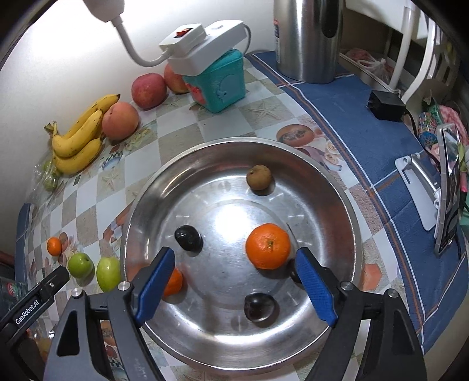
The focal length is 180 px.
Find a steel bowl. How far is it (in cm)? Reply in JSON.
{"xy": [337, 193], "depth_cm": 14.7}
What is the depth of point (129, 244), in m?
0.168
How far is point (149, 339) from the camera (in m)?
0.149
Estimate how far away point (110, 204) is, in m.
0.226
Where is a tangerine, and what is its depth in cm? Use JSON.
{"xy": [267, 245], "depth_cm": 14.1}
